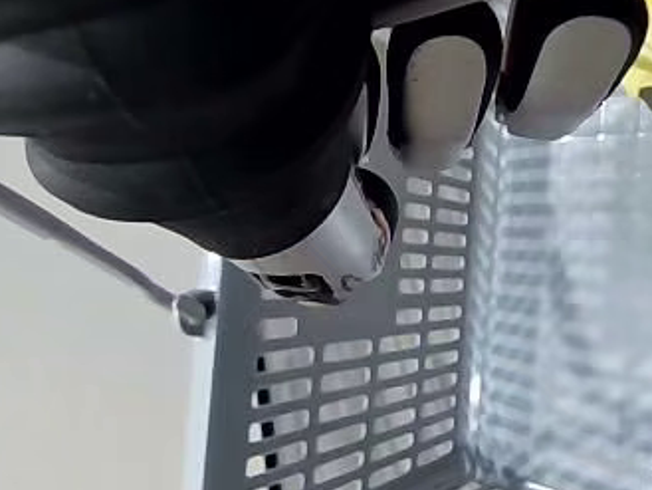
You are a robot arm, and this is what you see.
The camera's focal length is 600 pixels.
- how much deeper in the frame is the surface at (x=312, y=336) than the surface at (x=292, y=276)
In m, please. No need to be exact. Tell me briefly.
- About 0.18 m further away.
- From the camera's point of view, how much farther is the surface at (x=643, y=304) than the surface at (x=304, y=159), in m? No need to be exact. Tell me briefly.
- 0.23 m farther.
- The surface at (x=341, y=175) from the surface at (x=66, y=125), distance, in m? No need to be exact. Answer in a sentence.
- It's about 0.04 m.
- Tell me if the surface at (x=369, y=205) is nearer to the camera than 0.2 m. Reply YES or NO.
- YES
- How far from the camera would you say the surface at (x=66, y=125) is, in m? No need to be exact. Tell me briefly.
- Roughly 0.06 m.
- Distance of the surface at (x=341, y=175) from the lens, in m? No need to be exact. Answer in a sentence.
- It's roughly 0.09 m from the lens.
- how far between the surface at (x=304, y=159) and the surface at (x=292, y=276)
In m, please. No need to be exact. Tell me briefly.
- Close to 0.05 m.
